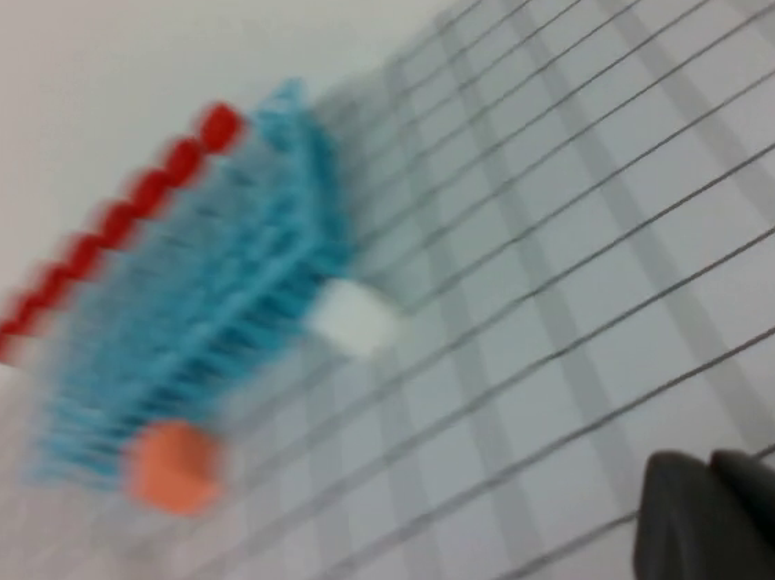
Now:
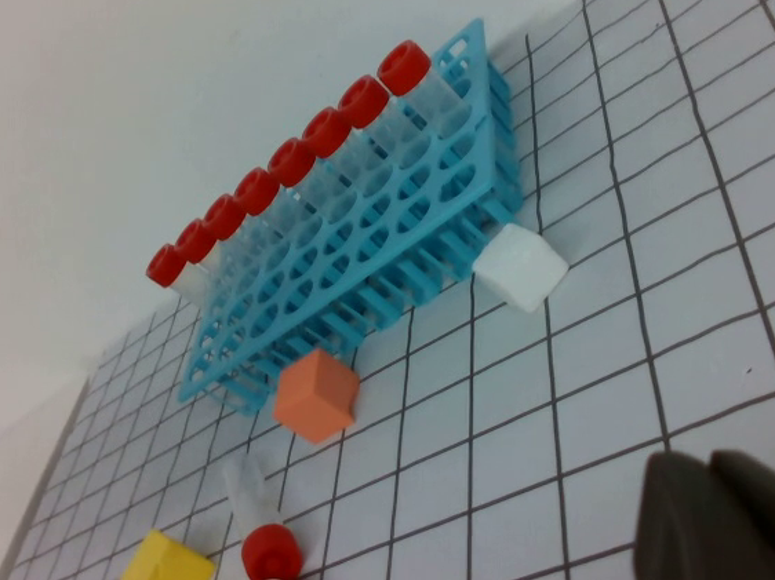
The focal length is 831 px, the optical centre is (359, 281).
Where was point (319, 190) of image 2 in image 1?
[146, 252]
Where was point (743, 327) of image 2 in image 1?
[549, 364]
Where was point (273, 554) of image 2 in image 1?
out of view
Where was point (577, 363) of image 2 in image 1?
[408, 408]
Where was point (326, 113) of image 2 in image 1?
[150, 177]
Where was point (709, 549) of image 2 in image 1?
on the gripper
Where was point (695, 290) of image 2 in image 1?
[507, 331]
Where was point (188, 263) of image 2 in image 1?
[15, 337]
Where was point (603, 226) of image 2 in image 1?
[424, 274]
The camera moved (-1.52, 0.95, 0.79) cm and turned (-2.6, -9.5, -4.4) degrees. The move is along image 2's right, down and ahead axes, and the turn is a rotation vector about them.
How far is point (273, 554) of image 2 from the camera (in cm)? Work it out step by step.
In image 1: out of view, so can't triangulate
Estimated depth ≈ 43.0 cm
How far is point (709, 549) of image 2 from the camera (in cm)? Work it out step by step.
In image 1: it moves with the camera, so can't triangulate
Estimated depth ≈ 8.5 cm
